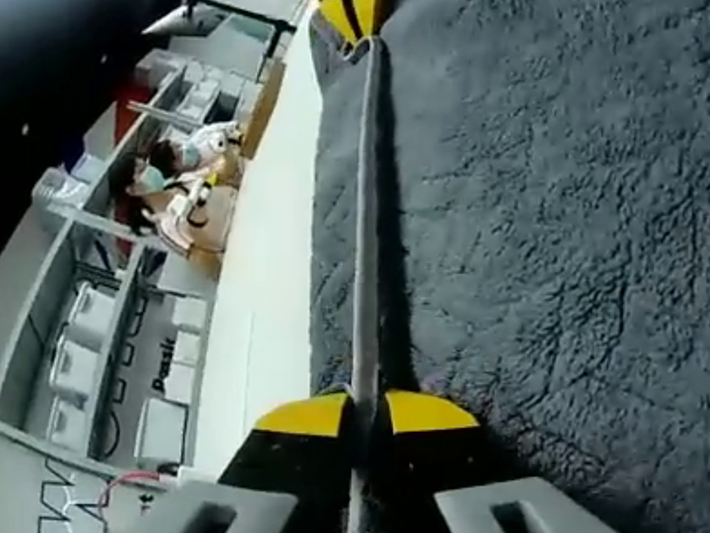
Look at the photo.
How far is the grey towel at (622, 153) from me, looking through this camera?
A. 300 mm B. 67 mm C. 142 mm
B.
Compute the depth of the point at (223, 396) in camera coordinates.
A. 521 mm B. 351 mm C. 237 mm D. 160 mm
A.
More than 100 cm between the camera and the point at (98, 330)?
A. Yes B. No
A.
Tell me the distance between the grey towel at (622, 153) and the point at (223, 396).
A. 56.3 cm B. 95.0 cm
A.
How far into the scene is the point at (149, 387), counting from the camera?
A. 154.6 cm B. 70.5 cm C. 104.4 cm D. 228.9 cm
D.
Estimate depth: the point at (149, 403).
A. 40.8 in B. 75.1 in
B.
